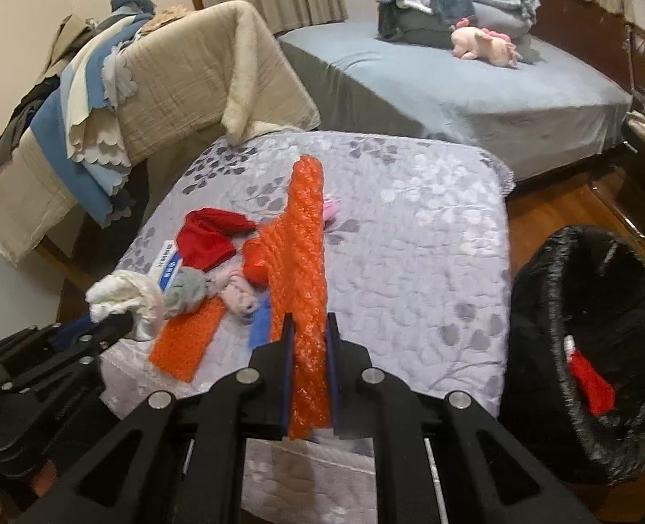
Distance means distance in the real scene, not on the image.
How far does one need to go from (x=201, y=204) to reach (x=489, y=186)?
46.3cm

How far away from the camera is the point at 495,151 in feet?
2.29

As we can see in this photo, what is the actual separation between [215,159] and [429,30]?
4.139 ft

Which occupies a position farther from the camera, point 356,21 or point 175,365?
point 356,21

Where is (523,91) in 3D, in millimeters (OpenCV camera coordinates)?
(685, -559, 638)

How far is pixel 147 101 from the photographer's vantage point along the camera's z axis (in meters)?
0.46

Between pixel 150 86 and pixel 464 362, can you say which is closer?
pixel 464 362

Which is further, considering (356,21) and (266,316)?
(356,21)

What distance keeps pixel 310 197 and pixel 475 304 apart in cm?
23.2

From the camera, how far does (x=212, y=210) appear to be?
37.4 cm

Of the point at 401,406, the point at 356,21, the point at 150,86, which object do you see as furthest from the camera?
the point at 356,21

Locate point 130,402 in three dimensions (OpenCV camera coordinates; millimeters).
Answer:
(-236, 179, 262)

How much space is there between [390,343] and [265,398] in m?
0.22

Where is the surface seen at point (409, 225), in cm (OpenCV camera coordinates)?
(11.1, -4.6, 35.0)

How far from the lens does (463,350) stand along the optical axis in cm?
25.0

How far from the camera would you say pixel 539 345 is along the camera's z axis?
0.21m

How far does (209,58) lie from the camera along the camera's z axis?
0.44 meters

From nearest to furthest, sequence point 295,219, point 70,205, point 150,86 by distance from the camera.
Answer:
point 295,219 → point 150,86 → point 70,205

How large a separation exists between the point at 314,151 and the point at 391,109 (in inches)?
15.34

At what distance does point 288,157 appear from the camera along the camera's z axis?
1.562 feet

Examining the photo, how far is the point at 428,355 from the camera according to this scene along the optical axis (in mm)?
256

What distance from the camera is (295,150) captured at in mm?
486

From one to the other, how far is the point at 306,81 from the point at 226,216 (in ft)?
4.59
